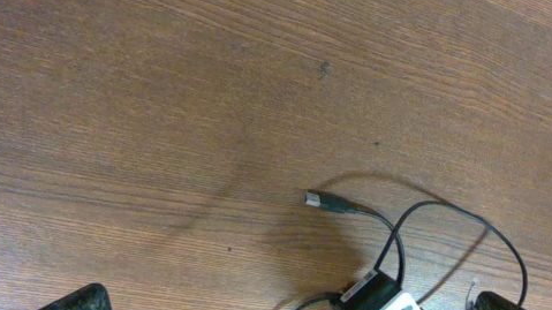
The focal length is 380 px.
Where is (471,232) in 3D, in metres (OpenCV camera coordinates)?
(0.208, 0.082, 0.379)

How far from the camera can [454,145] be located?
0.37 metres

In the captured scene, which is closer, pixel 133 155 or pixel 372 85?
pixel 133 155

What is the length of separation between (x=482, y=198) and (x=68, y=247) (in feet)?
1.29

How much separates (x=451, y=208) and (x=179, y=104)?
28.3cm

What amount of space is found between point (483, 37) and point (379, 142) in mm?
157

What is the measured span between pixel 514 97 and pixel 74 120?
1.379ft

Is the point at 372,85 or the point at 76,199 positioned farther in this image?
the point at 372,85

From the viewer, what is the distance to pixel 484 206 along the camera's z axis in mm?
381

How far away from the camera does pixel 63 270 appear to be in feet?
1.00

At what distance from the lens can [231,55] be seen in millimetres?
325

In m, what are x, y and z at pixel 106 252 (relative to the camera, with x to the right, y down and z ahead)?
(-0.138, 0.080, 0.310)

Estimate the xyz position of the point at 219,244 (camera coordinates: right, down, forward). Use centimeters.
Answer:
(-4.9, 7.9, 32.8)

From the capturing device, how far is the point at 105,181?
0.31m

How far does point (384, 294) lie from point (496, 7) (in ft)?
1.06

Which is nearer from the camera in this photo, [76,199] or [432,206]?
[76,199]

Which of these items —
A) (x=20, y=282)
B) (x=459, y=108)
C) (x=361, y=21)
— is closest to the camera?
(x=20, y=282)

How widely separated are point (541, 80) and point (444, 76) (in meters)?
0.12

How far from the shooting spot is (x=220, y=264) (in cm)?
32.8

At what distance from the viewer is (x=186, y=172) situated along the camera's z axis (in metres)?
0.32

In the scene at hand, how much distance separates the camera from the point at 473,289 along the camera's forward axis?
38.1 centimetres

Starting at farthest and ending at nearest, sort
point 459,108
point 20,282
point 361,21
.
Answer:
point 459,108, point 361,21, point 20,282

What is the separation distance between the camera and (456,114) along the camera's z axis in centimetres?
37.1
